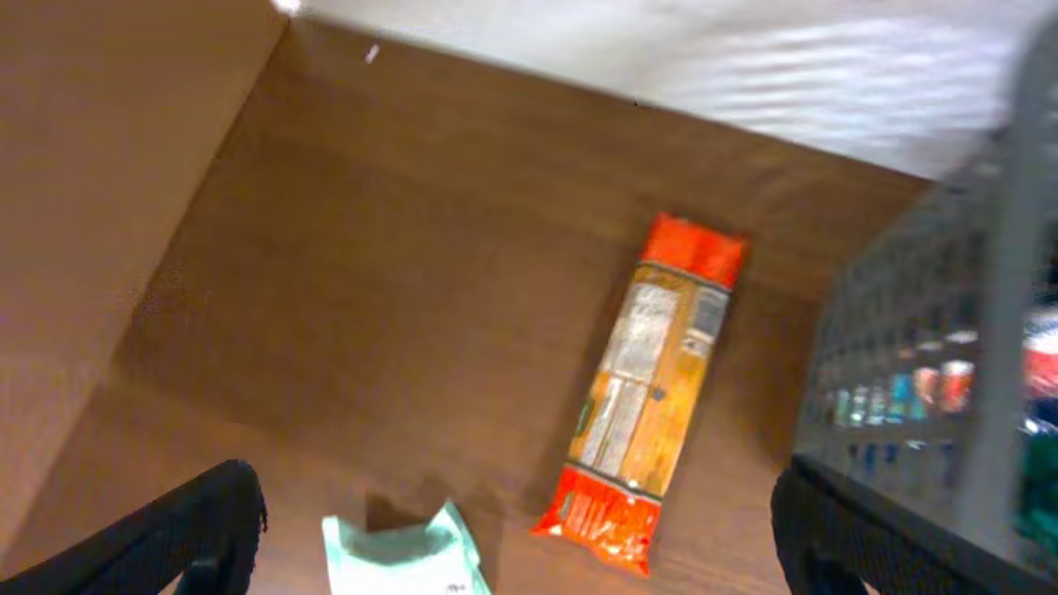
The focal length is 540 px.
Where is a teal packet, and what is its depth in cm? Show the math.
Location: (420, 559)
Edges: (328, 565), (474, 547)
Apparent size = √((474 − 328)² + (565 − 547)²) = 147 px
Actual size ≈ 11.5 cm
Depth = focal length × actual size / apparent size = 540 × 11.5 / 147 = 42.2 cm
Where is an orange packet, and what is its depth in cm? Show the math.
Location: (604, 511)
Edges: (591, 549), (704, 228)
Apparent size = √((704 − 591)² + (549 − 228)²) = 340 px
Actual size ≈ 27.9 cm
Depth = focal length × actual size / apparent size = 540 × 27.9 / 340 = 44.3 cm
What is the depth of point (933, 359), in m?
0.252
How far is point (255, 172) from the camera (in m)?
0.535
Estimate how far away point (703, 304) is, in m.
0.448
